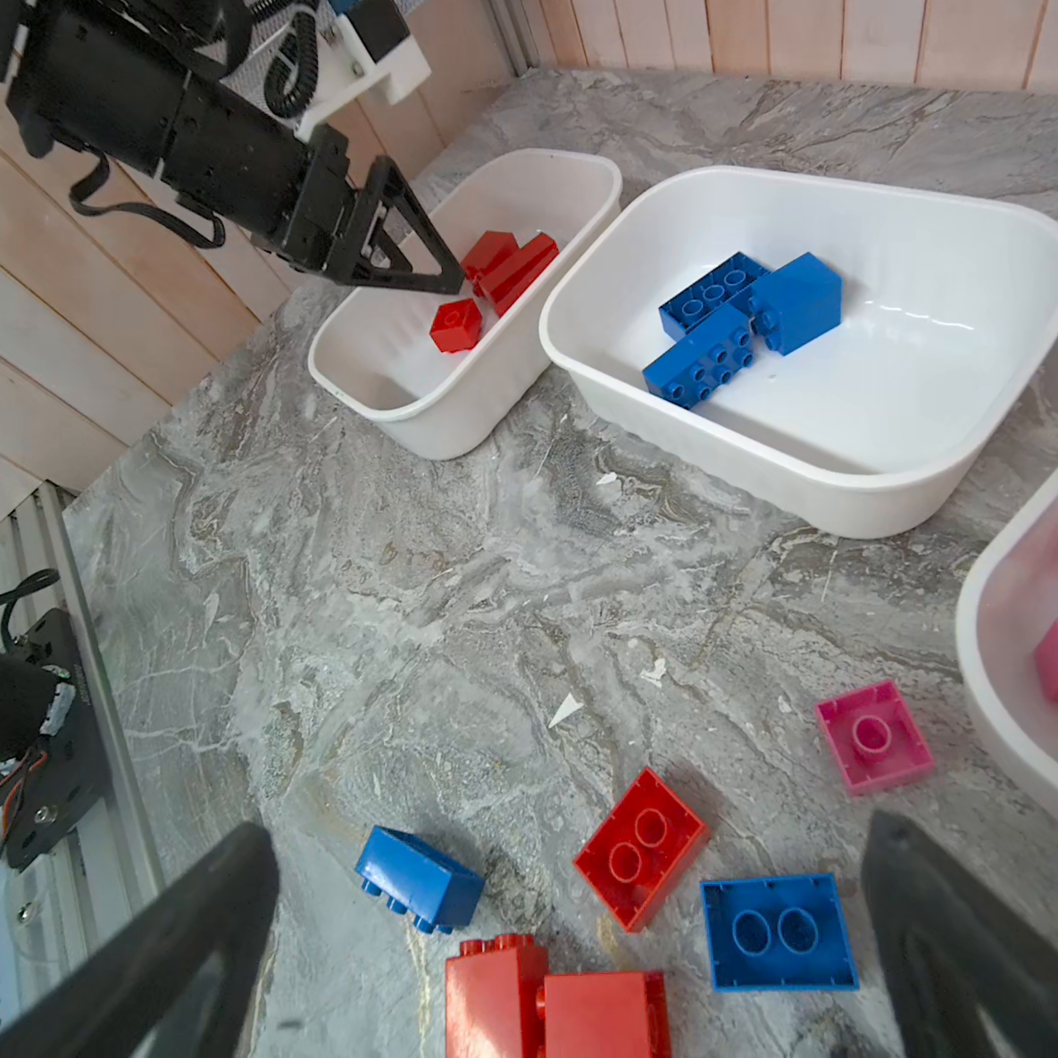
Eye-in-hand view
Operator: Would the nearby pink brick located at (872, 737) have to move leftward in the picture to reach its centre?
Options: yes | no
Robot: yes
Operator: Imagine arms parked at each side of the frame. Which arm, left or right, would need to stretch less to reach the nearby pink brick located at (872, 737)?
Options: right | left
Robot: right
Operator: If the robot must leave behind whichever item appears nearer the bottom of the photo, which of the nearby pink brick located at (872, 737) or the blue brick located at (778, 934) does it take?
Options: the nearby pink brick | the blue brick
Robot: the nearby pink brick
